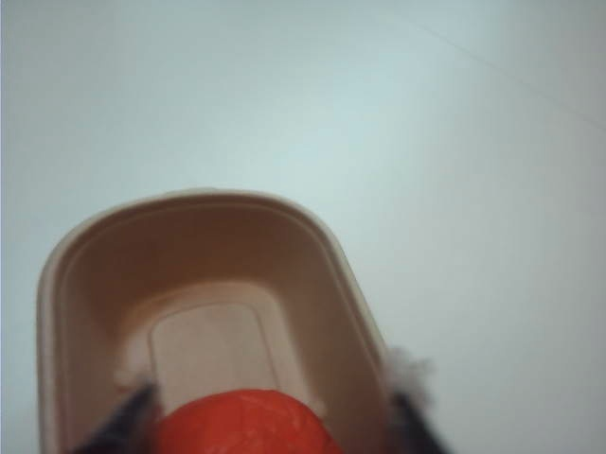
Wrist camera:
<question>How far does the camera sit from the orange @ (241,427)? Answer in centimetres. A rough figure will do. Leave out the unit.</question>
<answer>11</answer>
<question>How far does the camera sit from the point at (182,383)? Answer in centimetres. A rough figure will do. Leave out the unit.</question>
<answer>18</answer>
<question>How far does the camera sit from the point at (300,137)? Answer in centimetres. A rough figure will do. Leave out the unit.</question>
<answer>30</answer>
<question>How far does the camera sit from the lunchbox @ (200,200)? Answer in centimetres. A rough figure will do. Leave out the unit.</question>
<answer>19</answer>
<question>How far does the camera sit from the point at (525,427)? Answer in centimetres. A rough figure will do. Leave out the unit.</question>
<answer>21</answer>
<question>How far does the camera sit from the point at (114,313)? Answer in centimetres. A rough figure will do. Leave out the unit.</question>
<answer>18</answer>
